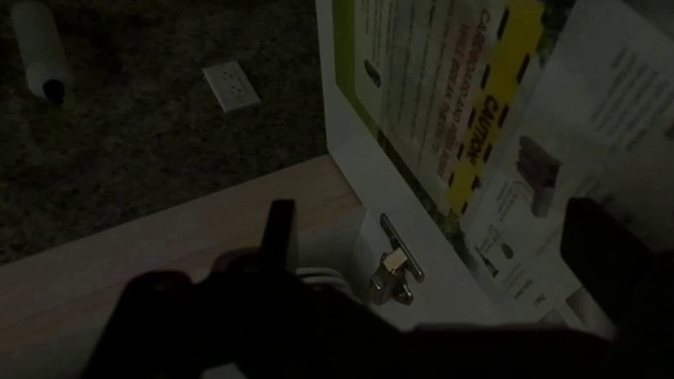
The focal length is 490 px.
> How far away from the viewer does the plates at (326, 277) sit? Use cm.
Estimated at 49.0 cm.
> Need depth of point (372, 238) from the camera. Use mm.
I'd estimate 478 mm.
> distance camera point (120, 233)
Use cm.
About 41.6 cm from the camera.
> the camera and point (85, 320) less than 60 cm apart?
yes
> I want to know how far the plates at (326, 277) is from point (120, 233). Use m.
Around 0.192 m.
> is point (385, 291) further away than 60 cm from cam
no
